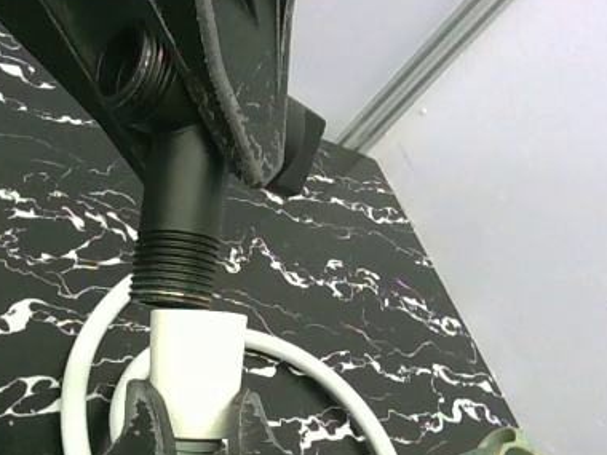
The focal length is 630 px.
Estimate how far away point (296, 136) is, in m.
0.163
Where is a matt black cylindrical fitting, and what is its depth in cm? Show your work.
Location: (186, 168)
Endpoints: (143, 212), (221, 222)
Span in pixels = sqrt((221 - 143)^2 + (222 - 212)^2) = 79 px
Physical span ≈ 1.8 cm
Distance = focal length * physical span / span in pixels = 630 * 1.8 / 79 = 14.4 cm
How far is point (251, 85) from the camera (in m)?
0.141
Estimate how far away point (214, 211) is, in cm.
14.8
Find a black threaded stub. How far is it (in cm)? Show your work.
Location: (174, 262)
Endpoints: (135, 266), (214, 274)
Span in pixels = sqrt((214 - 135)^2 + (274 - 266)^2) = 79 px
Physical span ≈ 1.9 cm
Distance = focal length * physical span / span in pixels = 630 * 1.9 / 79 = 15.2 cm
